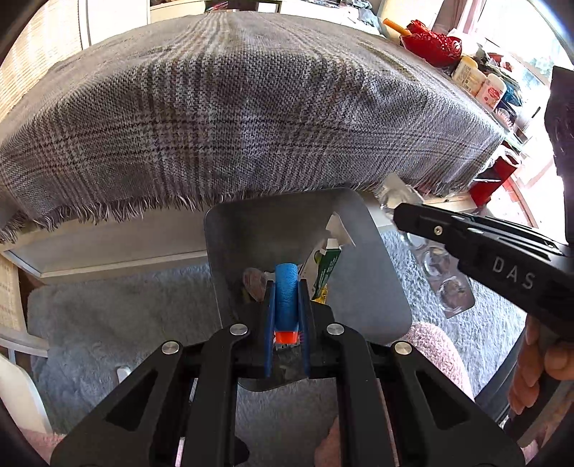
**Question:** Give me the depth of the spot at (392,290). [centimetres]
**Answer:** approximately 21.5 centimetres

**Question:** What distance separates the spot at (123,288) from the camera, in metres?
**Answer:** approximately 0.355 metres

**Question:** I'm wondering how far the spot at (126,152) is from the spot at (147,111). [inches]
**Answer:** approximately 1.7 inches

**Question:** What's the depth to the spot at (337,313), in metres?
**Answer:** approximately 0.197 metres

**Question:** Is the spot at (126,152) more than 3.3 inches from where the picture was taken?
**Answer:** yes

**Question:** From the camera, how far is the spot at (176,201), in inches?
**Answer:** approximately 8.3 inches

